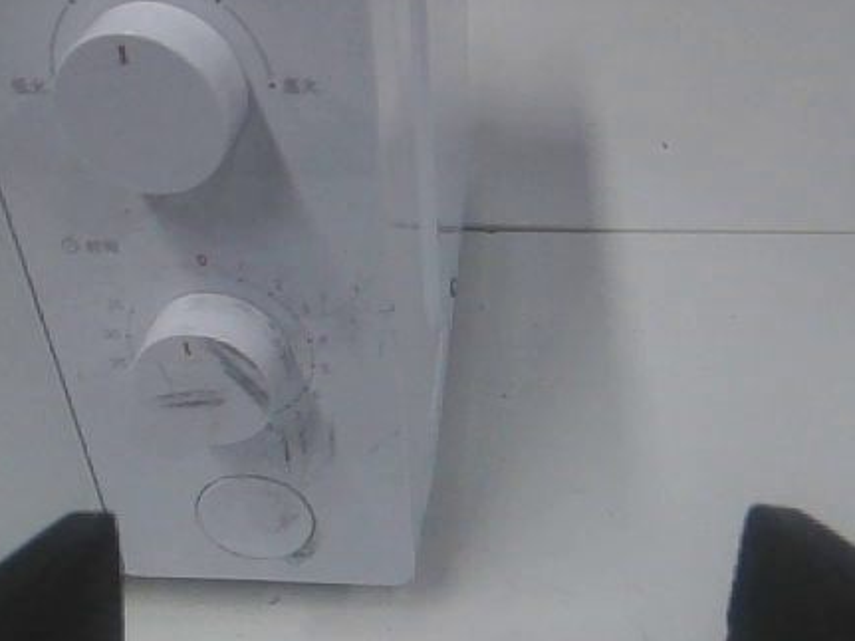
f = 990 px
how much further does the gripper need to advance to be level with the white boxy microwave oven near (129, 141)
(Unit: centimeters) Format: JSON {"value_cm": 10.8}
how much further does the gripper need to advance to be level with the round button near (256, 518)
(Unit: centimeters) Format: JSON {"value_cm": 15.4}
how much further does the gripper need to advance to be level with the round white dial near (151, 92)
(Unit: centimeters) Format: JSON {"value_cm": 10.5}
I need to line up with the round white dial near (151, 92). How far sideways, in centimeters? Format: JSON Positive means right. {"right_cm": -5.4}
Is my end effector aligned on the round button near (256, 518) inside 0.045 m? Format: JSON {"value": false}
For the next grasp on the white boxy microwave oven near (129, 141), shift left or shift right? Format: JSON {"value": "left"}
